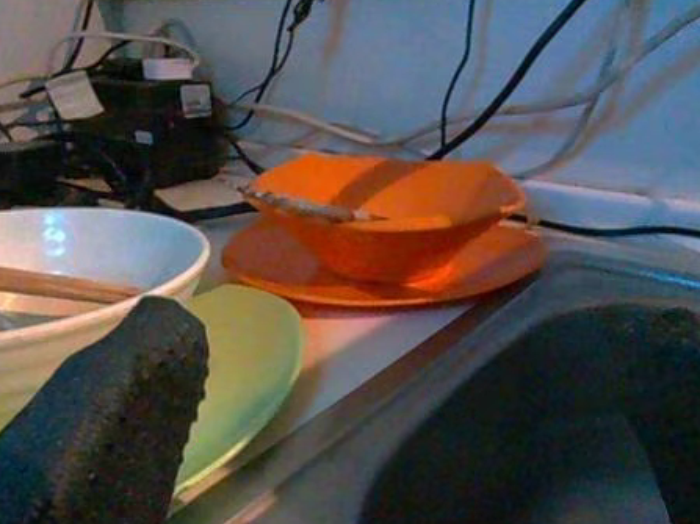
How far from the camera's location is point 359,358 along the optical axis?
32.3 cm

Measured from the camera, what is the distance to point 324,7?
60.5 cm

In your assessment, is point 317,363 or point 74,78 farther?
point 74,78

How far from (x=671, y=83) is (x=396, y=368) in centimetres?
30.4

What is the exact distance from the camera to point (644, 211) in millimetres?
482

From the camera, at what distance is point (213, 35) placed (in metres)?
0.722

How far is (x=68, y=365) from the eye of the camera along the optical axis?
0.248 feet

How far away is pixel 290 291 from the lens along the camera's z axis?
1.246ft

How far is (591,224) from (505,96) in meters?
0.134

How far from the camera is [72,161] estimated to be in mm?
583

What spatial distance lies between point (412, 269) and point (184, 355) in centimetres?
30.9

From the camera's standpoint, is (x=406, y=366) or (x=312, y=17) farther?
(x=312, y=17)

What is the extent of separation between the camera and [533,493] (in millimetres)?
391

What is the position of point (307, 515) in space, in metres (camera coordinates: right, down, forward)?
(-0.015, 0.088, 0.215)

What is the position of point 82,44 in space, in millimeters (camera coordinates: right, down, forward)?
(-320, -260, 769)

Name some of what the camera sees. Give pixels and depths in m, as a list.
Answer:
- orange plate (371, 294): 0.388 m

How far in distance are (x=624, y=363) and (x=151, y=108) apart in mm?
641

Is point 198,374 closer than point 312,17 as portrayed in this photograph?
Yes
